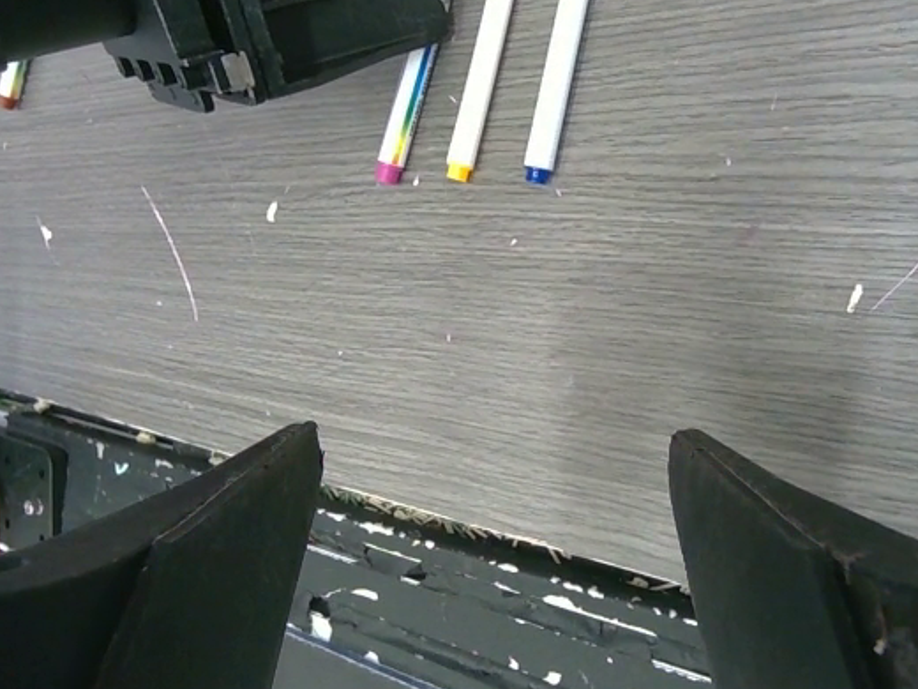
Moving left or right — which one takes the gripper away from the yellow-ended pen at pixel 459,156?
right

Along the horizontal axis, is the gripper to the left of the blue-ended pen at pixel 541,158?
yep

